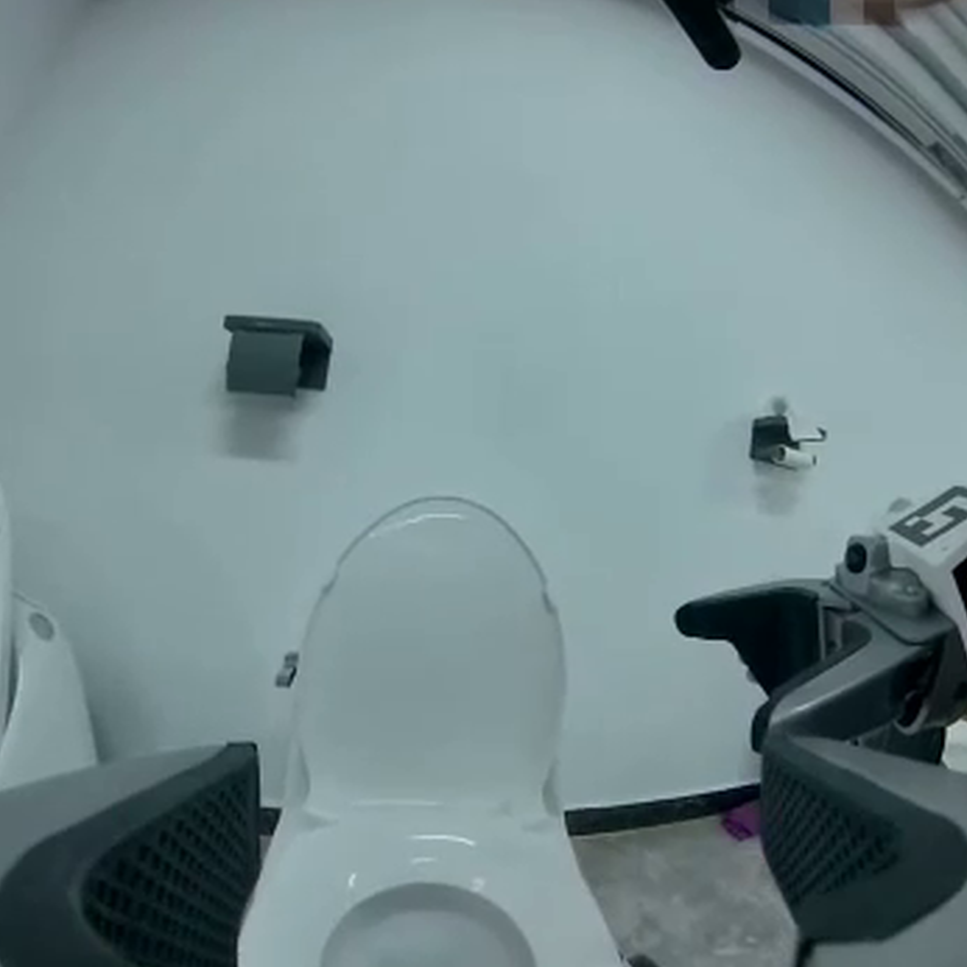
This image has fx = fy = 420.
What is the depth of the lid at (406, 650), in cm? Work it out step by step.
True span ≈ 34.1 cm
Edge pixels: (305, 647), (562, 656)
Span in the image = √((562 - 305)² + (656 - 647)²) = 257 px
Distance from the camera = focal length × true span / span in the image = 420 × 34.1 / 257 = 55.7 cm
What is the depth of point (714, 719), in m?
1.008
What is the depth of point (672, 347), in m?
0.884
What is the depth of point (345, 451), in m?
0.760
